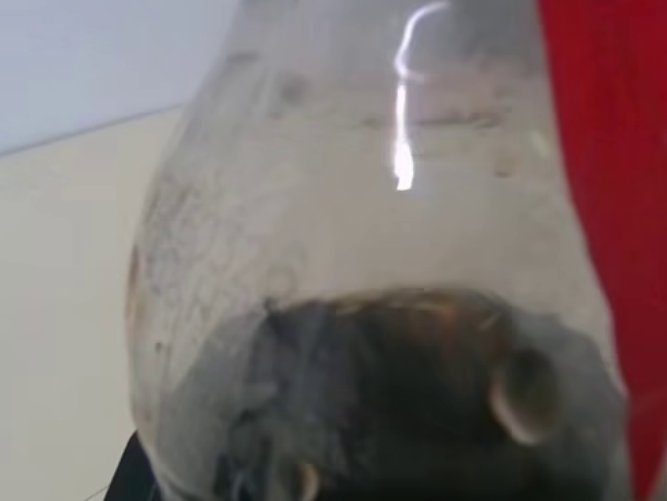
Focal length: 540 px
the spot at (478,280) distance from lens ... 8in
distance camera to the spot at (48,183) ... 17in
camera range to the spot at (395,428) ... 4in
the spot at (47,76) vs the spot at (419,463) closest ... the spot at (419,463)
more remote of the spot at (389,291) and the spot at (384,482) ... the spot at (389,291)
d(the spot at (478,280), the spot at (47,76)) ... 20in
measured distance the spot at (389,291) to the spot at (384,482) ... 4in
